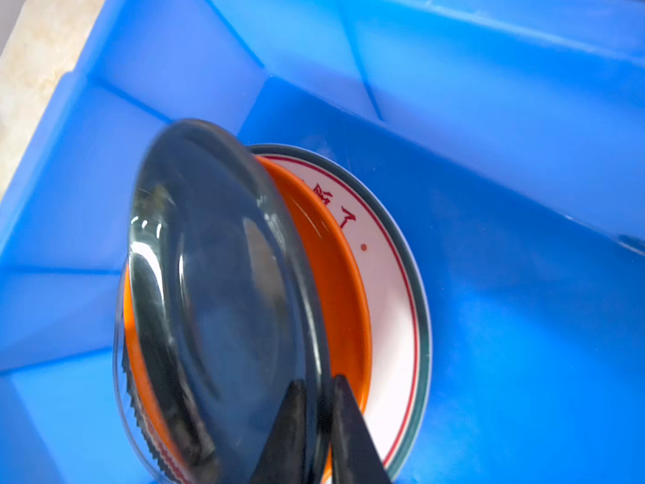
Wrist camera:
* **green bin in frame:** No.
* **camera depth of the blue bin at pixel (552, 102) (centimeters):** 8
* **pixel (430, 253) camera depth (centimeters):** 16
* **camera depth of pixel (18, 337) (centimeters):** 17
